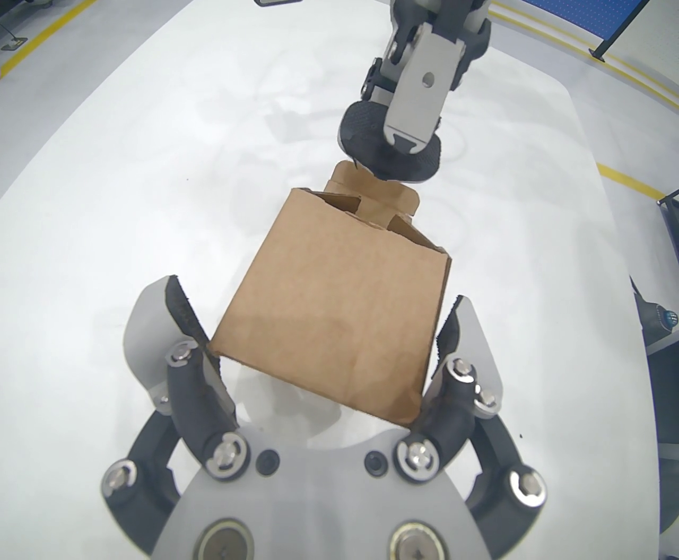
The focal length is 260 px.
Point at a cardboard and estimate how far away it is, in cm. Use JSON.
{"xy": [333, 309], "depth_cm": 9.8}
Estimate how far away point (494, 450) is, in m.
0.070
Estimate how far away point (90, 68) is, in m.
1.081
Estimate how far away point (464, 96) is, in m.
0.318
